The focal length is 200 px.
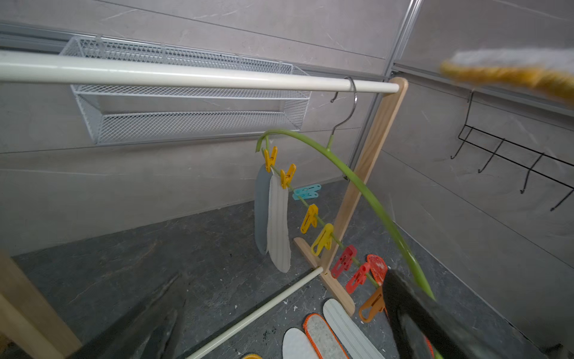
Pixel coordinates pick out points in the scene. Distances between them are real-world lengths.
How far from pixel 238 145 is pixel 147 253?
35.6 cm

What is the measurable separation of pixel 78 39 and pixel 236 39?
28.1 cm

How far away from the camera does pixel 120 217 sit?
1.771 ft

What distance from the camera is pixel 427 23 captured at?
64.5 cm

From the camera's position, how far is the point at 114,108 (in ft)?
1.38

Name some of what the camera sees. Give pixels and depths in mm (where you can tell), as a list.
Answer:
- blue-grey insole (261, 211)
- pale striped insole (278, 223): 436 mm
- blue clip (306, 191)
- lime-green hanger (357, 183)

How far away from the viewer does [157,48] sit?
390mm

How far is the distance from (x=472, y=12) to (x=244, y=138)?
727 millimetres

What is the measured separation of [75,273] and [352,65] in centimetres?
89.9

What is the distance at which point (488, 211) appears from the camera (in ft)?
1.90

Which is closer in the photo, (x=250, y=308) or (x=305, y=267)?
(x=250, y=308)

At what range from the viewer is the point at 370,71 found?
28.56 inches

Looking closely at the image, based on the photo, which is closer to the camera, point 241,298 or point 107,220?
point 241,298

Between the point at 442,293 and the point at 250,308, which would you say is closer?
the point at 250,308

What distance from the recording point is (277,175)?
0.41 meters

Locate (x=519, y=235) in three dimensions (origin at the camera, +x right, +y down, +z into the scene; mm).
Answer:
(621, 160, 534)

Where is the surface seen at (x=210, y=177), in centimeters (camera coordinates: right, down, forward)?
(-23.8, 1.6, 63.0)

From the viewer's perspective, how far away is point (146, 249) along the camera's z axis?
0.51 m
